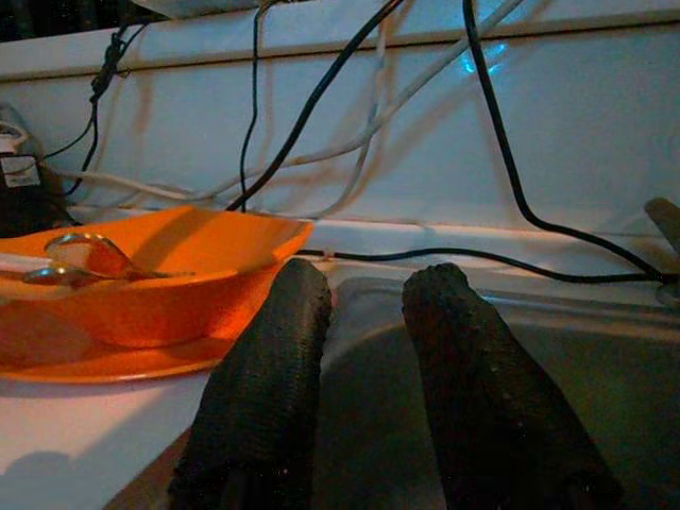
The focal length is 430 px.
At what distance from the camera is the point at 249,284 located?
230 mm

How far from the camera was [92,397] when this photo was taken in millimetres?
209

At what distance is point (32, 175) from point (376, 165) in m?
0.41

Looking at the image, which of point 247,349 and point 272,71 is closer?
point 247,349

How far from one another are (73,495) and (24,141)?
1.665 ft

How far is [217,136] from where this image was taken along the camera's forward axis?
437mm

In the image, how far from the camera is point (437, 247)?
38.4cm

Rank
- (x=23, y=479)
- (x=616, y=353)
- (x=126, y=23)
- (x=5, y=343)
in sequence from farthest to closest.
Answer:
(x=126, y=23) → (x=616, y=353) → (x=5, y=343) → (x=23, y=479)

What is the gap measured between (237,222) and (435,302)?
27.6 centimetres

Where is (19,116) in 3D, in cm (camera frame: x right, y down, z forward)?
(-40.8, -17.0, 54.0)

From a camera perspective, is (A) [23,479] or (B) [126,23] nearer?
(A) [23,479]

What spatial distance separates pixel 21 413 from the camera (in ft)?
0.65

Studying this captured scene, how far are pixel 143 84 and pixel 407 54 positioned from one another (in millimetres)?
286

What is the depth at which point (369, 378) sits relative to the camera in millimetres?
266

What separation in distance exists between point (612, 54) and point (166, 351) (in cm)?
36.6

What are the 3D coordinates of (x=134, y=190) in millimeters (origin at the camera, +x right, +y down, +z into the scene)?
(-238, -69, 493)

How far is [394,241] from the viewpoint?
15.65 inches

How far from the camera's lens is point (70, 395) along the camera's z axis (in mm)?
211

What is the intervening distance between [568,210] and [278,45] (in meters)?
0.29

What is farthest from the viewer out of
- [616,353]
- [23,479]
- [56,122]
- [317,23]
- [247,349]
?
[56,122]

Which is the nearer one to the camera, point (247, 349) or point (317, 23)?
point (247, 349)

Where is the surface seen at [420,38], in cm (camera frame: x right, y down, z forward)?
(6.5, -16.8, 33.7)

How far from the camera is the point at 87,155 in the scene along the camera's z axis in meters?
0.51
